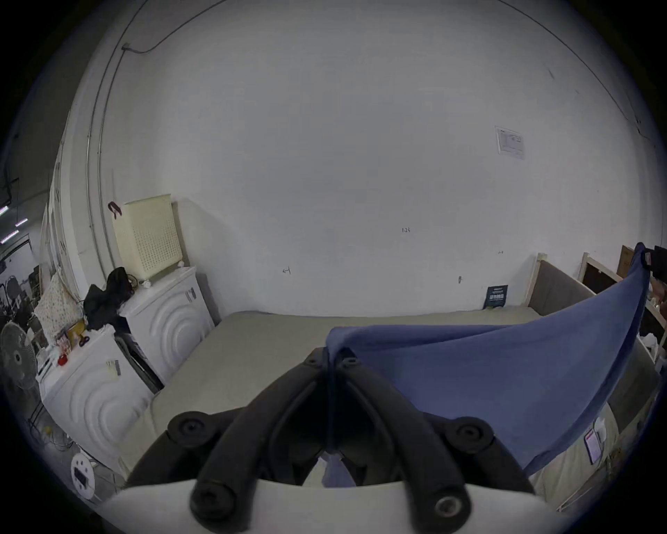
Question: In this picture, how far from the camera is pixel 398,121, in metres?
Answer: Approximately 0.716 metres.

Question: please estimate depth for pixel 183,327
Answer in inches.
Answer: Approximately 34.8 inches.

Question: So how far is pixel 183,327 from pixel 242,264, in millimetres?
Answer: Approximately 526 millimetres.

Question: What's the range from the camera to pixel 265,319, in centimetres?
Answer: Approximately 109.2 centimetres.

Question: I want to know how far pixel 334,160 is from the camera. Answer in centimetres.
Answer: Approximately 83.0 centimetres.

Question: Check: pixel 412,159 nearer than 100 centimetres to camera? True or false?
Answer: True.

